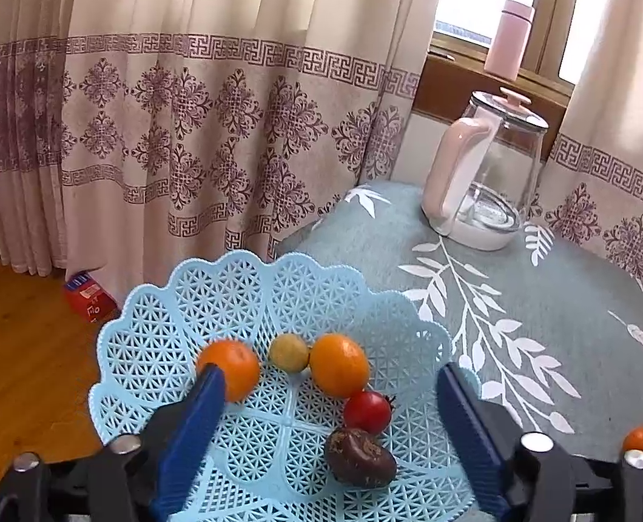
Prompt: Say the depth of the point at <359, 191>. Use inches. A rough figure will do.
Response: 22 in

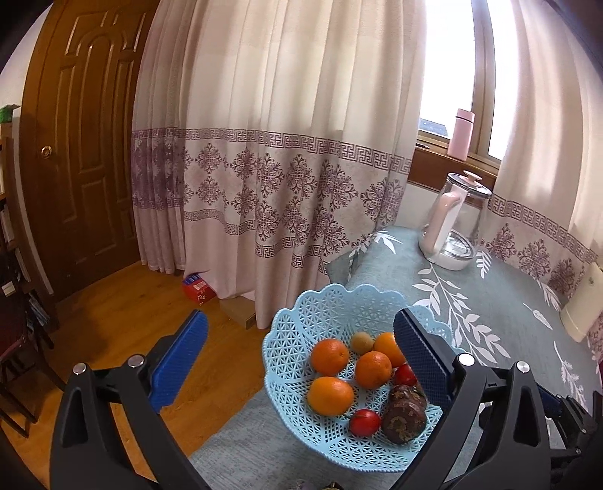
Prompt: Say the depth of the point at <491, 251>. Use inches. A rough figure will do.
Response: 20 in

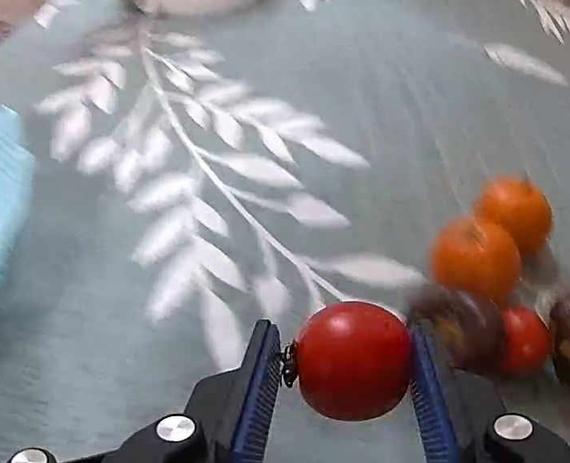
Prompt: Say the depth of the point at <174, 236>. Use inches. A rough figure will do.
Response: 9 in

